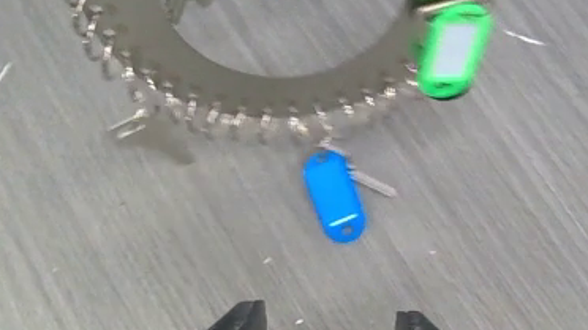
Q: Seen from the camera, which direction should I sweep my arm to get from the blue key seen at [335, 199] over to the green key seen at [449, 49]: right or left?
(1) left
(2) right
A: 2
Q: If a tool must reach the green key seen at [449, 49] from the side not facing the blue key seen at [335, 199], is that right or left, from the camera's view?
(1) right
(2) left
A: 1
